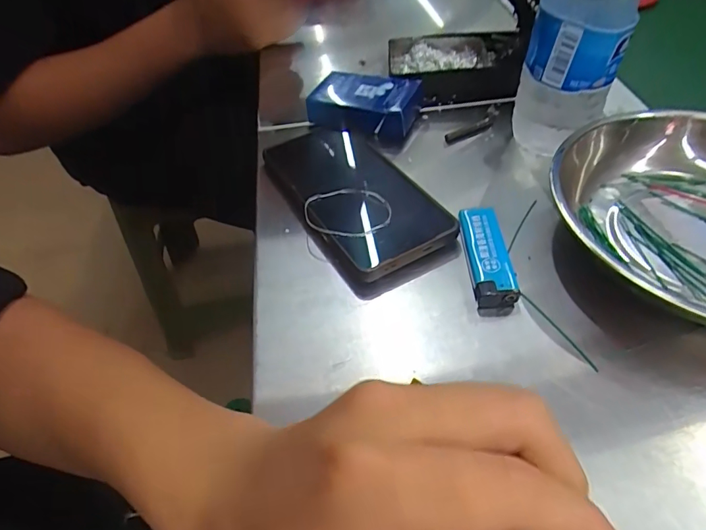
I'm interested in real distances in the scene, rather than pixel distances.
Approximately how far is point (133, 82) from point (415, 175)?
450 millimetres

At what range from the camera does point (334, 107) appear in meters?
0.394

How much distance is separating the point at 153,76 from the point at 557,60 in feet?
1.682

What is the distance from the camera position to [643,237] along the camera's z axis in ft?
0.984

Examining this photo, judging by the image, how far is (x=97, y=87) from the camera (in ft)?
1.932

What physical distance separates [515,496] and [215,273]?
4.630ft

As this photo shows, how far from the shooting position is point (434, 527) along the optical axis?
123 mm

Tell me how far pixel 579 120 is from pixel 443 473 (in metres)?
0.299

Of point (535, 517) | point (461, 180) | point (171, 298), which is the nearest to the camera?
point (535, 517)

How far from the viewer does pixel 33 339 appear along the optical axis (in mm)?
266

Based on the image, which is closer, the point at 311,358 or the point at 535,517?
the point at 535,517

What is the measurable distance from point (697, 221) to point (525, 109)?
0.456 feet

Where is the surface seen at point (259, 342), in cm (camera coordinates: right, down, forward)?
(-5.4, 4.5, 27.0)

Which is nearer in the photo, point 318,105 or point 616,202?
point 616,202

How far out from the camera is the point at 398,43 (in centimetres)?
44.5

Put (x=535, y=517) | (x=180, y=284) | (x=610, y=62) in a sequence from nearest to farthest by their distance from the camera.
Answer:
(x=535, y=517) < (x=610, y=62) < (x=180, y=284)

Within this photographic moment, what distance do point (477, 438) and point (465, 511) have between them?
2.3cm

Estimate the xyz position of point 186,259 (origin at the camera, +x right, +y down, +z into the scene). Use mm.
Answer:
(-520, -17, 1452)

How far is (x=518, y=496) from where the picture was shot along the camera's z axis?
4.92 inches

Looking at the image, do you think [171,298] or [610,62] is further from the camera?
[171,298]

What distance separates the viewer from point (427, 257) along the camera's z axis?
0.984ft

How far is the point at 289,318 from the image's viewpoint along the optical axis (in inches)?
10.95

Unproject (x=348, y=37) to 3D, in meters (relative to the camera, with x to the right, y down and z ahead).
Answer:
(-0.007, -0.362, 0.744)
